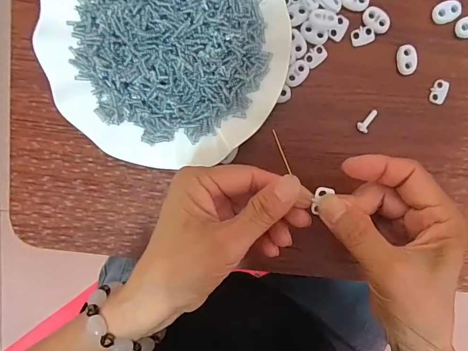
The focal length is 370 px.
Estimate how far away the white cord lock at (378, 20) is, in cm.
29.7
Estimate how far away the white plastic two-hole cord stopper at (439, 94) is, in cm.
30.7
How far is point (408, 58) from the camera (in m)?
0.30
